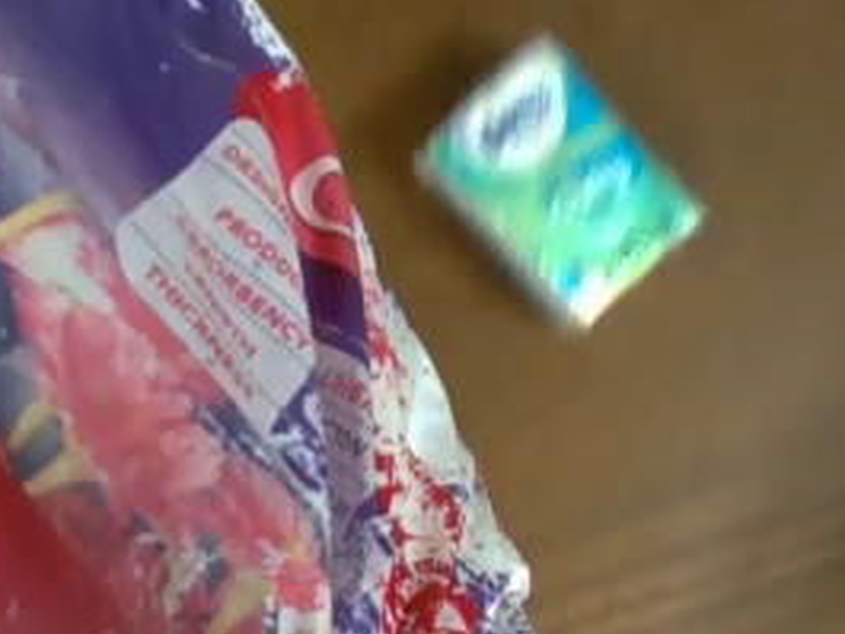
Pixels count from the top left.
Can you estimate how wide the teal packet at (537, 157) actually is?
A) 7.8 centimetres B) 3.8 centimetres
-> A
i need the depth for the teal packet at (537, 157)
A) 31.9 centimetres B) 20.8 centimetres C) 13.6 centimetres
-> A
